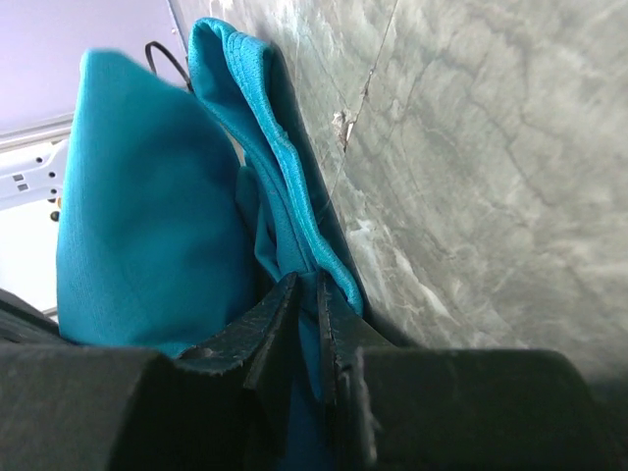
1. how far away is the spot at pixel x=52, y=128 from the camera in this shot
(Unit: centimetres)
67.4 centimetres
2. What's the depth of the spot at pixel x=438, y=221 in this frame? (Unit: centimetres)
6.3 centimetres
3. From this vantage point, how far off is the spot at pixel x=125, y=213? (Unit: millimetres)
125 millimetres
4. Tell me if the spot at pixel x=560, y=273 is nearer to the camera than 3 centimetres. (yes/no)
no
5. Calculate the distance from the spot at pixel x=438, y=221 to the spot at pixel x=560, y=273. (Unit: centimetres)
2.3 centimetres
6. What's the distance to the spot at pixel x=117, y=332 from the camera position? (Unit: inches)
4.6 inches
